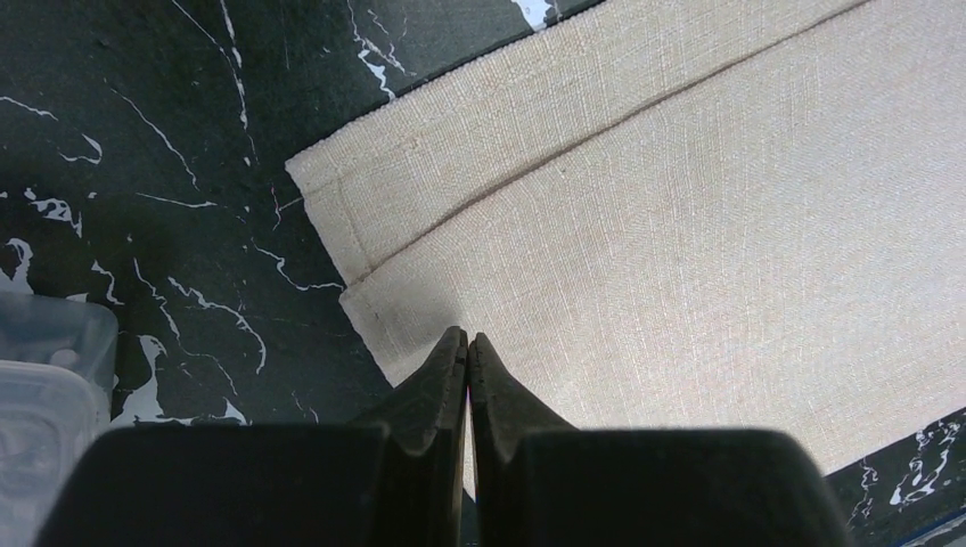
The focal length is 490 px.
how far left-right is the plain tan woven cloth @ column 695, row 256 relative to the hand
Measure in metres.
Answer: right: 0.082
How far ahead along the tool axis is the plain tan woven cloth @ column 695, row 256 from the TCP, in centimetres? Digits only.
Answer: 3.7
